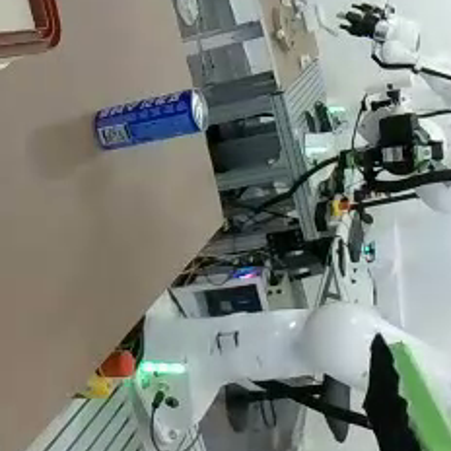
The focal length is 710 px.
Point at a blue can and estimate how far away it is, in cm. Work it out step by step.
Position in the image: (172, 115)
Edges: (95, 131), (205, 108)
Size in the image = √((205 - 95)² + (131 - 108)²) = 112 px
Real size ≈ 13.6 cm
Depth = focal length · real size / size in the image = 710 · 13.6 / 112 = 86.2 cm
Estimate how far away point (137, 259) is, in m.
0.909
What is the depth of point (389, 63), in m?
2.581
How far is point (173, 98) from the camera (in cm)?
82.7
